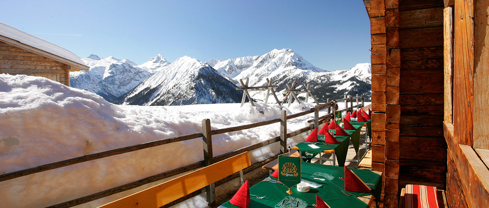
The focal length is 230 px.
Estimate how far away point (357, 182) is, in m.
2.117
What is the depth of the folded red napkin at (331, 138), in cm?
445.3
